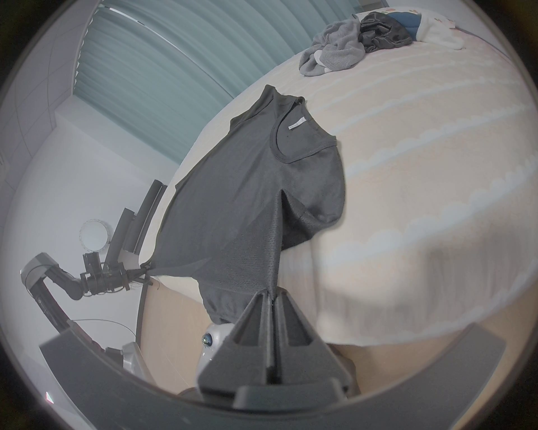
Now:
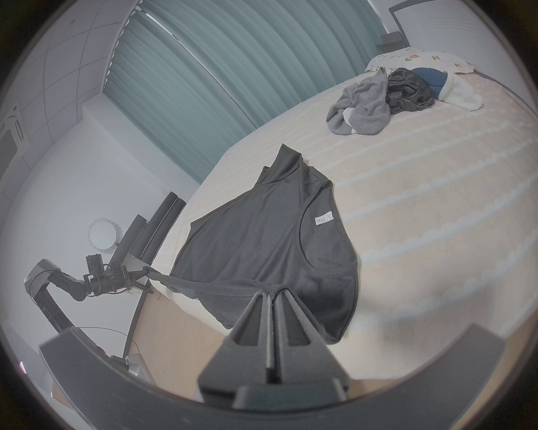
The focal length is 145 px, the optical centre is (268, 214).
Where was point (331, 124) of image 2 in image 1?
[303, 68]
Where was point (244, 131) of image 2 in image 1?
[221, 104]
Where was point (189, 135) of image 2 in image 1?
[164, 117]
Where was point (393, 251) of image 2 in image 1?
[386, 156]
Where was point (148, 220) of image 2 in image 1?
[136, 212]
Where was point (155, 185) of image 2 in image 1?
[137, 176]
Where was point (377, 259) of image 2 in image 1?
[366, 168]
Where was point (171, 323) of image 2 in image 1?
[173, 309]
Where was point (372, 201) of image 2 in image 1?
[350, 116]
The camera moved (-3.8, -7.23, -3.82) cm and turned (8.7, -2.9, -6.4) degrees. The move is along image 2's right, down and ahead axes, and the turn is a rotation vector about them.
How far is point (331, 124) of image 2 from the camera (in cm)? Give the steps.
Same point in image 1: (303, 68)
Lens distortion: too large to triangulate
Depth by eye ≈ 39.7 cm
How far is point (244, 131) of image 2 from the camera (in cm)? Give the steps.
Same point in image 1: (221, 104)
Lens distortion: too large to triangulate
Depth by eye ≈ 163.4 cm
